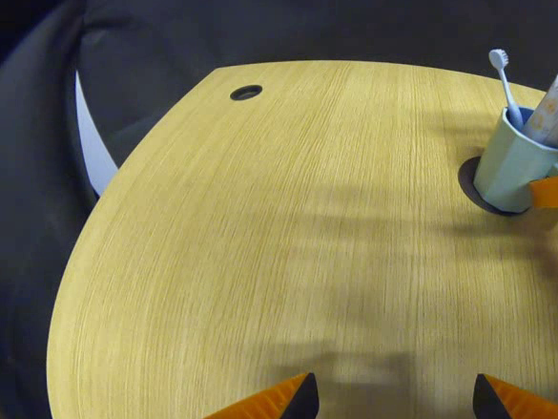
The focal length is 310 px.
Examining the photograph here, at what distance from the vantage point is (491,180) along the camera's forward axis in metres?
0.228

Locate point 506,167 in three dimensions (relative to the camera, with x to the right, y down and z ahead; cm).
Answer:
(18.7, -4.9, 20.4)

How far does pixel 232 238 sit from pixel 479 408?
248 millimetres

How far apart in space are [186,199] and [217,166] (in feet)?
0.188

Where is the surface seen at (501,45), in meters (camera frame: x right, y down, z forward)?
(0.312, -0.331, 0.336)

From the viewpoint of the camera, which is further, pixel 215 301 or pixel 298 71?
pixel 298 71

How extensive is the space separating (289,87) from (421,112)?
0.207m

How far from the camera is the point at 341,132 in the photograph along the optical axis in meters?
0.350

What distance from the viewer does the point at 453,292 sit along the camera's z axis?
200mm

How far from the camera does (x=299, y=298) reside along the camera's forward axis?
23.2cm

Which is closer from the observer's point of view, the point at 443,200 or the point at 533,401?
the point at 533,401

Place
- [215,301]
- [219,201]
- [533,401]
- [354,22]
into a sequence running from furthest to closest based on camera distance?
[354,22], [219,201], [215,301], [533,401]

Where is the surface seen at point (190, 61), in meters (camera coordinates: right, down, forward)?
(-0.189, -0.297, 0.480)

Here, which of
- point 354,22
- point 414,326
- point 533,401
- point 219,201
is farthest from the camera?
point 354,22

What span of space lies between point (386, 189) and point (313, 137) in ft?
0.402

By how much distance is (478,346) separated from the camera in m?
0.166

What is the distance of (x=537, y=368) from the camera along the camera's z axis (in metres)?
0.135

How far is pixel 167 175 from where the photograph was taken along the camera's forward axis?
37.9 centimetres

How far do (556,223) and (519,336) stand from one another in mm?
145

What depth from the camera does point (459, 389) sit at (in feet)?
0.493

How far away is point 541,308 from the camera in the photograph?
164 mm

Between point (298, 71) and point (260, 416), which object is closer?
point (260, 416)

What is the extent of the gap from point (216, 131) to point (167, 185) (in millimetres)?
108
